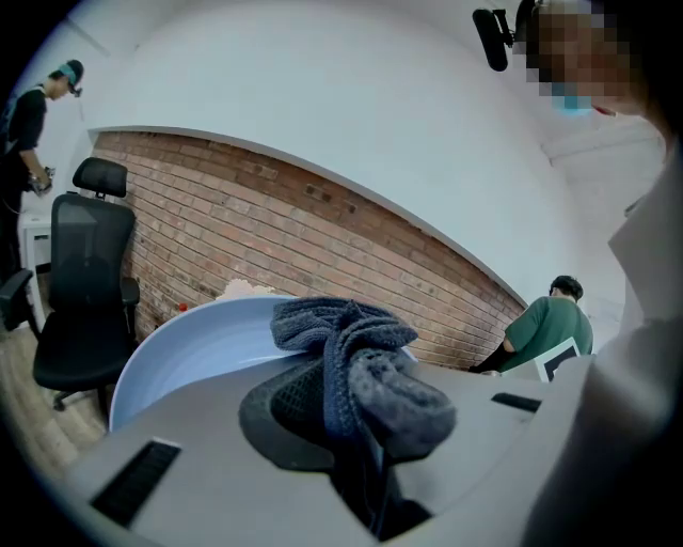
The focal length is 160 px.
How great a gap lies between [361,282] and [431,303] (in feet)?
1.412

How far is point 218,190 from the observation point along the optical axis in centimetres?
58.0

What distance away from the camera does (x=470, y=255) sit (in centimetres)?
67.2

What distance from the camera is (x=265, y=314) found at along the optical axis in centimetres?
11.4

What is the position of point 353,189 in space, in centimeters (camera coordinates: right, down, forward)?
(4.8, -32.7, 59.5)

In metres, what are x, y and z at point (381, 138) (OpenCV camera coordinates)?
(0.146, -0.491, 0.483)

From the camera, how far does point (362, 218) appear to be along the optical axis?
2.261ft

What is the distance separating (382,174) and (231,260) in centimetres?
71.3

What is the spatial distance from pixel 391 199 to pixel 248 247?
0.613 meters

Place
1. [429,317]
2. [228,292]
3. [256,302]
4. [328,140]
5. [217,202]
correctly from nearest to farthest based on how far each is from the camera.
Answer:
[256,302] < [228,292] < [328,140] < [217,202] < [429,317]

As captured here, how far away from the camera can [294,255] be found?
2.209ft

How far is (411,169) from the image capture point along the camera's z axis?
20.30 inches

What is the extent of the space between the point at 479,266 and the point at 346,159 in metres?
0.859

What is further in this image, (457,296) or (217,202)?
(457,296)

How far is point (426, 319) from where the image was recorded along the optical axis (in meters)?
0.823

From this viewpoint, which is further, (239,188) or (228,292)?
(239,188)

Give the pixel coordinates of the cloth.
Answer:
(351,363)

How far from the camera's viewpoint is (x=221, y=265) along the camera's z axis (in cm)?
63.4
